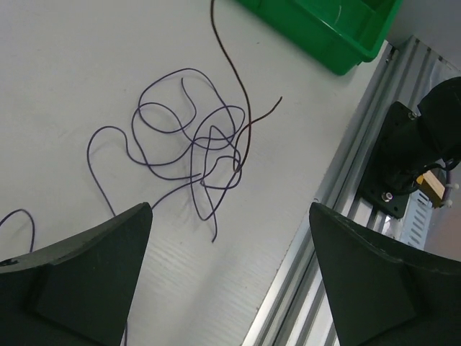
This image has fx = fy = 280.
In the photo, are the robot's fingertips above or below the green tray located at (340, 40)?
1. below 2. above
1. below
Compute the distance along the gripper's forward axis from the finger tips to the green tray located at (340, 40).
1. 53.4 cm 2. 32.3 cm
2. 32.3 cm
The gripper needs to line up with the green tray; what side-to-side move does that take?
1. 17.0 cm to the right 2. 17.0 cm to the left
1. 17.0 cm to the right
